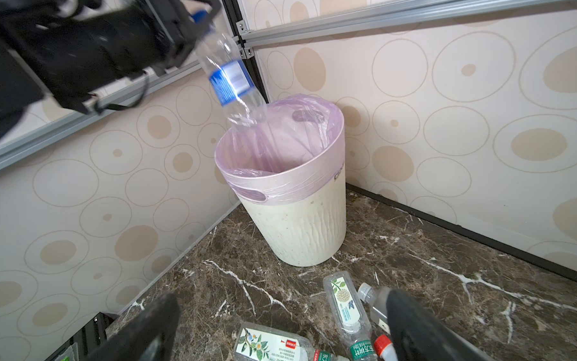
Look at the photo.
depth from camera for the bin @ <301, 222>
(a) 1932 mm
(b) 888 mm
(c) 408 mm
c
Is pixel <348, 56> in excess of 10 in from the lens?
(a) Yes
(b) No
a
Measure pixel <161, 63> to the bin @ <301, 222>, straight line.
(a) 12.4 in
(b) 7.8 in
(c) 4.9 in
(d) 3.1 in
a
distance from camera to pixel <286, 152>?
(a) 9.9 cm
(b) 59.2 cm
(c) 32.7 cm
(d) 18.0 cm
b
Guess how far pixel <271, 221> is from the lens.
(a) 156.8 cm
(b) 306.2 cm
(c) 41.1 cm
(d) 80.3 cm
c
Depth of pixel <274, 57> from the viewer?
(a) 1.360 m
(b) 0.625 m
b
